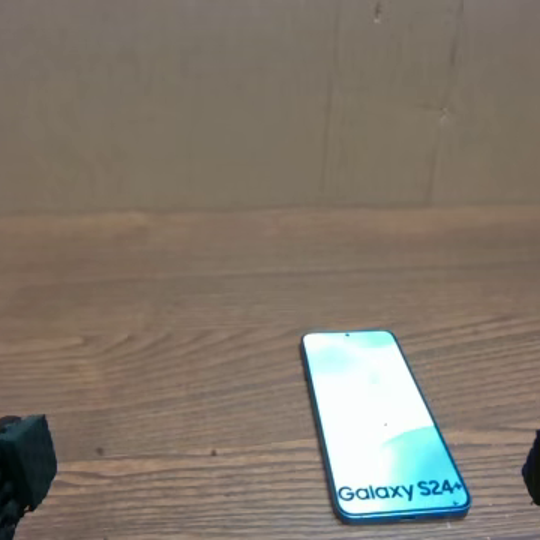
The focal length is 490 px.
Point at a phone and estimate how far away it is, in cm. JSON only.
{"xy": [381, 423], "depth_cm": 31.1}
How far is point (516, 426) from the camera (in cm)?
32.0
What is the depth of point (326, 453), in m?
0.292
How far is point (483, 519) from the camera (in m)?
0.262
